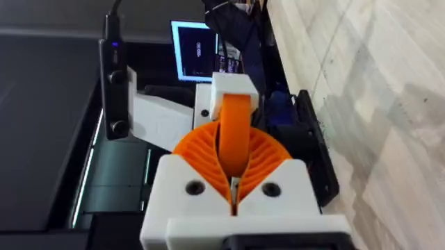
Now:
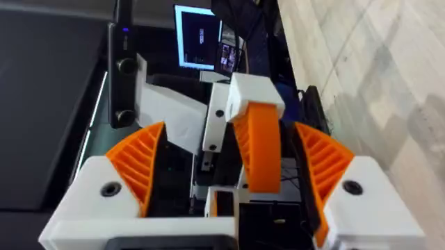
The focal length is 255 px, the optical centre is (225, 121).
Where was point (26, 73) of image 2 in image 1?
[29, 96]
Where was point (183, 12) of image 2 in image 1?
[179, 28]
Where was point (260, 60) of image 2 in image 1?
[255, 68]
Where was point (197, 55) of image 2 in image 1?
[195, 68]
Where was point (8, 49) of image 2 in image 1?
[11, 73]
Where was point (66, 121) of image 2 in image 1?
[69, 141]
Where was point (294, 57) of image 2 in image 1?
[286, 64]
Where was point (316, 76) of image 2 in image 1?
[306, 81]
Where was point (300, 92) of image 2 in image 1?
[292, 96]
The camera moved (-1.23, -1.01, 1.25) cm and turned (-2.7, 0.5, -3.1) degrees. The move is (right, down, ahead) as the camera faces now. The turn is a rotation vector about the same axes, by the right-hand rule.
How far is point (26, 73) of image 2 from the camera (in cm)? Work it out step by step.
Same point in image 1: (29, 96)
Lens distortion: small
Corrected for the turn = (29, 96) rotated by (2.7, -0.5, 3.1) degrees = (26, 73)
Parallax in x = 26 - 26 = 0 px, too small to triangulate
Depth ≈ 256.4 cm
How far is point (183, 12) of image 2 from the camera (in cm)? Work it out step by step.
Same point in image 1: (179, 28)
Lens distortion: small
Corrected for the turn = (179, 28) rotated by (2.7, -0.5, 3.1) degrees = (181, 12)
Parallax in x = 181 - 183 = -2 px, too small to triangulate
Depth ≈ 196.1 cm
